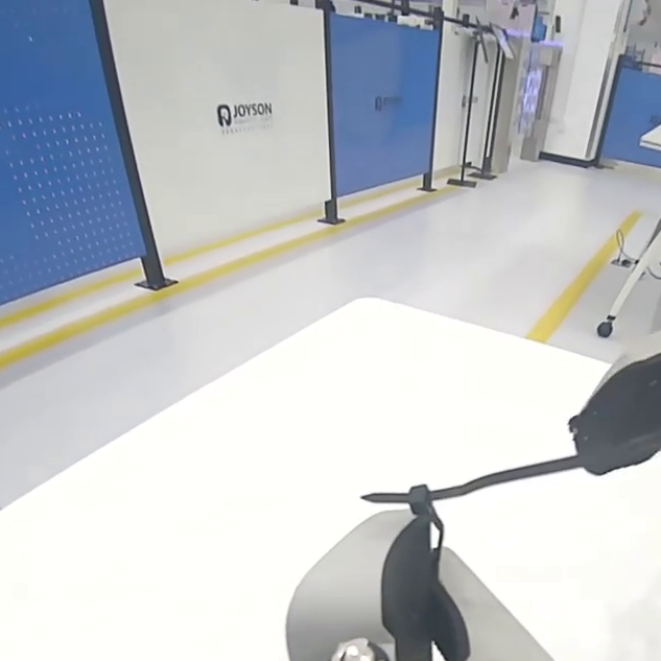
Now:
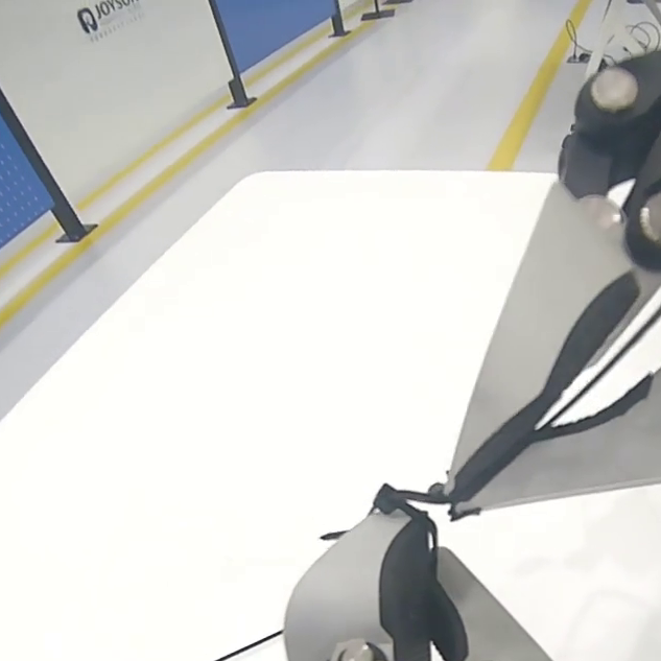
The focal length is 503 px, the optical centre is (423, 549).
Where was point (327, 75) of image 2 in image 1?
[408, 220]
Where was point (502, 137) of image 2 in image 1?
[544, 313]
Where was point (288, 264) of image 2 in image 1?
[390, 376]
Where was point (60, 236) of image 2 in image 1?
[140, 281]
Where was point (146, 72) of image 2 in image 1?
[259, 173]
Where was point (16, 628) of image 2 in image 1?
[100, 623]
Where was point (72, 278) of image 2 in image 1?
[141, 320]
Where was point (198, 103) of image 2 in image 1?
[294, 210]
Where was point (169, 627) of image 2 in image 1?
[251, 657]
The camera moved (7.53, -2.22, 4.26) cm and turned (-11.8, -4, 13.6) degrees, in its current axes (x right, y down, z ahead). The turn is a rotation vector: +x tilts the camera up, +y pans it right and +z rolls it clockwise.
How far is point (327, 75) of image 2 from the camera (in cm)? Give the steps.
Same point in image 1: (408, 220)
Lens distortion: too large to triangulate
Depth ≈ 273.3 cm
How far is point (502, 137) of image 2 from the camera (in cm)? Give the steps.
Same point in image 1: (544, 313)
Lens distortion: too large to triangulate
Depth ≈ 200.4 cm
